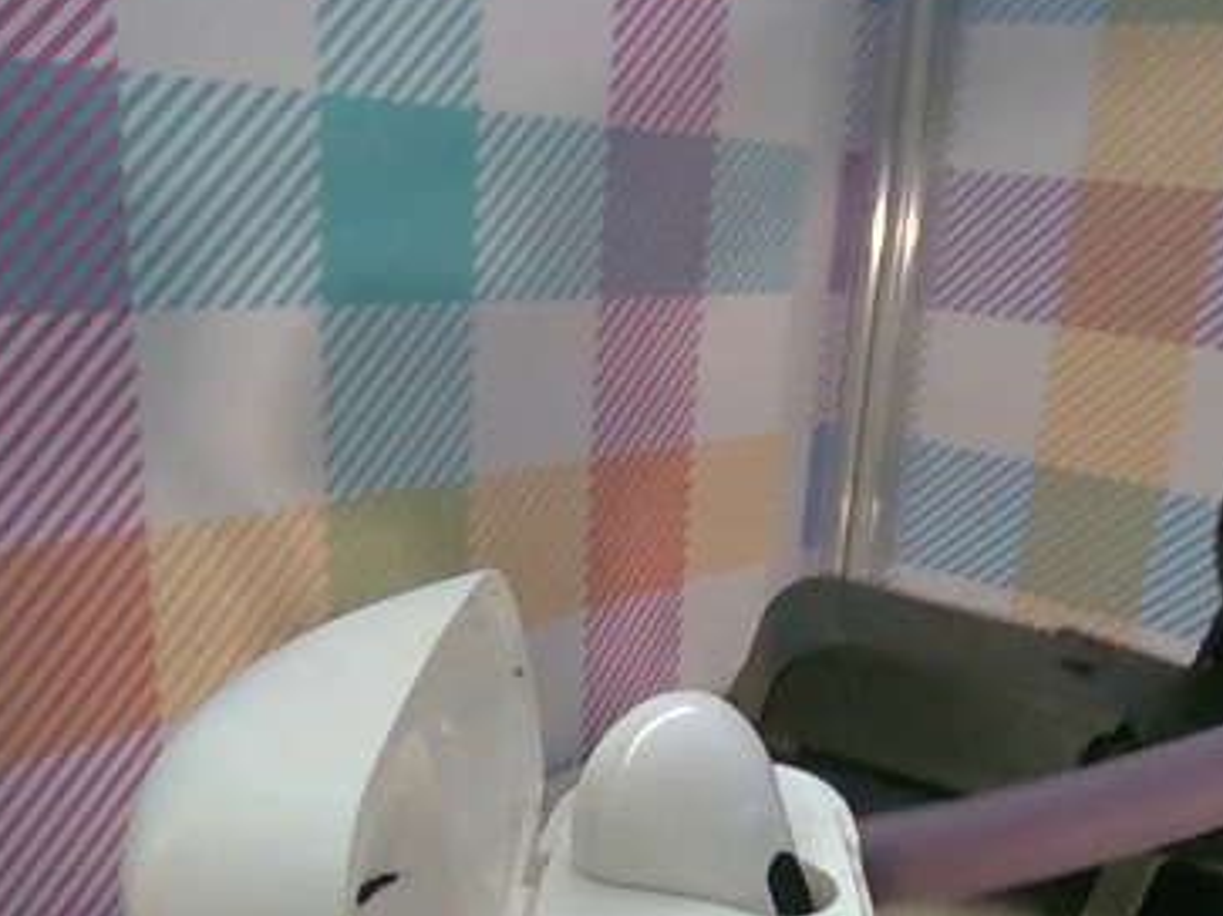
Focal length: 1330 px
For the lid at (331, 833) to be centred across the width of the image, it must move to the right.
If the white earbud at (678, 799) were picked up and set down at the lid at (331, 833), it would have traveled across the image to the left.
